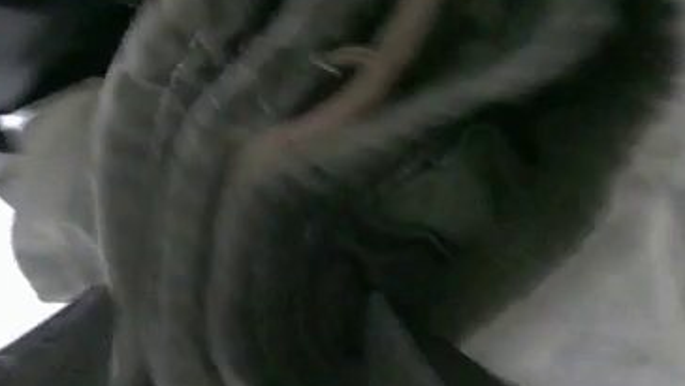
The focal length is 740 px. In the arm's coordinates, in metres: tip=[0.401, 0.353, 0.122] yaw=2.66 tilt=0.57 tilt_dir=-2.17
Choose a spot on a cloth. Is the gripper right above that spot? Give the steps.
Cloth: pixel (388, 64)
Where the gripper would land: (236, 304)
Gap right in the image ≈ 0.026 m
Gap up in the image ≈ 0.049 m
Image right, in the arm's axes = (cos(yaw), sin(yaw)) = (cos(2.66), sin(2.66)) = (-0.886, 0.463)
Image up, in the arm's axes = (-sin(yaw), cos(yaw)) = (-0.463, -0.886)
Move = gap right × image right + gap up × image up = 0.026 × (-0.886, 0.463) + 0.049 × (-0.463, -0.886) = (-0.046, -0.031) m
New position = tip + move = (0.401, 0.353) + (-0.046, -0.031) = (0.355, 0.322) m
Length of the move = √((-0.046)² + (-0.031)²) = 0.055 m
Lined up (within 0.02 m)? 0.055 ≥ 0.02, so no
